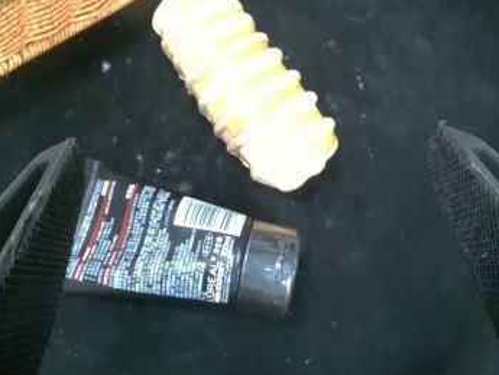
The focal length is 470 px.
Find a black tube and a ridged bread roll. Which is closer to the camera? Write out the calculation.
Black tube: pixel (177, 259), depth ≈ 23.7 cm
Ridged bread roll: pixel (246, 86), depth ≈ 27.8 cm
Compare the depths: 23.7 < 27.8
Closer: black tube
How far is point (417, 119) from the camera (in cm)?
33.6
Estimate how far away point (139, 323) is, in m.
0.25
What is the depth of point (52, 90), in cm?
28.9
